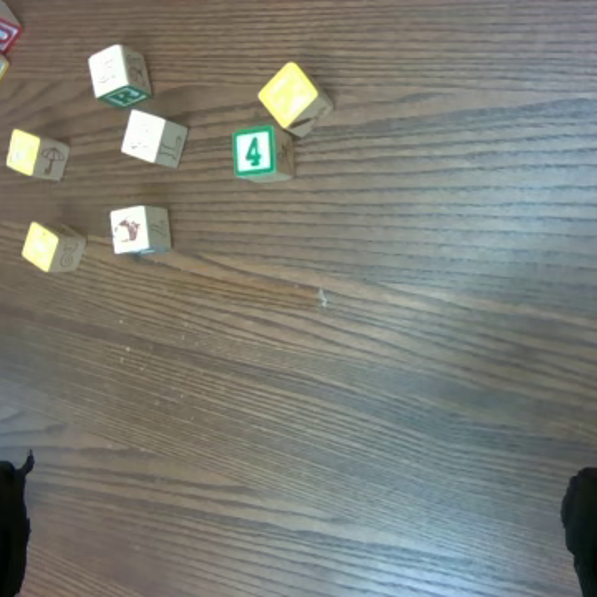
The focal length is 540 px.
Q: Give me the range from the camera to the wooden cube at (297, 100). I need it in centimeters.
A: About 32.4 centimeters
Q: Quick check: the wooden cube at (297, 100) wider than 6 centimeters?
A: No
